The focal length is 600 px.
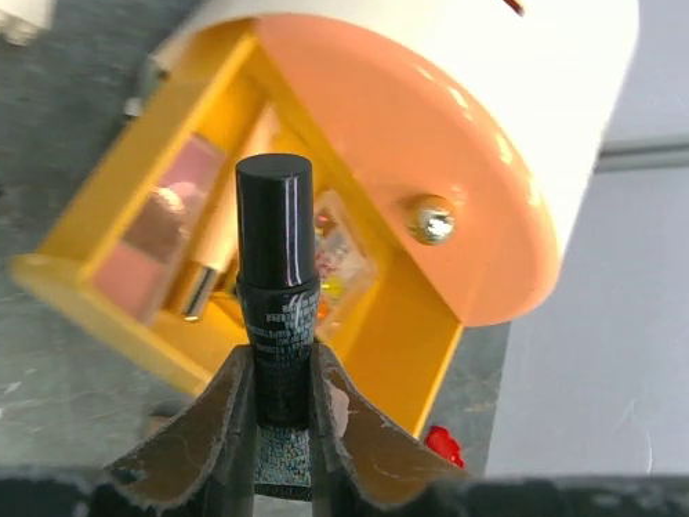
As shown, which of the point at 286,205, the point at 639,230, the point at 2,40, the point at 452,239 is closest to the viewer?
the point at 286,205

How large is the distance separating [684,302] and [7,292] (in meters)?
0.672

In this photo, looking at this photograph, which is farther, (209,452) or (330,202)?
(330,202)

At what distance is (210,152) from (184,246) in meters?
0.052

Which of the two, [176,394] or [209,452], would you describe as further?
[176,394]

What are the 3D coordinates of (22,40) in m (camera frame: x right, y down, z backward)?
(-0.183, -0.124, -0.327)

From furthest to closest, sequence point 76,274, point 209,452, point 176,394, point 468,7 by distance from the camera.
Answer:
point 176,394
point 468,7
point 76,274
point 209,452

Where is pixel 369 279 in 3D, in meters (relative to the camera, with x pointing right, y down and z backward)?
(0.016, 0.015, -0.407)

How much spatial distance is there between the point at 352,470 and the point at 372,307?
13.48 inches

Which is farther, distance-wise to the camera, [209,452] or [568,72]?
[568,72]

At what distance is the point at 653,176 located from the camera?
0.745 meters

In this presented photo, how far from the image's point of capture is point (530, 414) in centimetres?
75.8

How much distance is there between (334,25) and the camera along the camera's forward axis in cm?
23.0

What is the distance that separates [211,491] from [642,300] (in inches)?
29.21

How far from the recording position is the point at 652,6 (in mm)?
509

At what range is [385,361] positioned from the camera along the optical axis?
0.382 m

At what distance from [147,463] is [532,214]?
220 millimetres

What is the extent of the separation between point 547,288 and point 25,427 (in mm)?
308

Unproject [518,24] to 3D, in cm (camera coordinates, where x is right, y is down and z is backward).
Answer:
(7.0, -9.5, -25.5)

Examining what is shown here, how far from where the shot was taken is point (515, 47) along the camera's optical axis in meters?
0.251

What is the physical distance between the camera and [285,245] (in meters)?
0.121

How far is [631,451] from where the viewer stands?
2.222ft

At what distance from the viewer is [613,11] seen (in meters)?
0.308
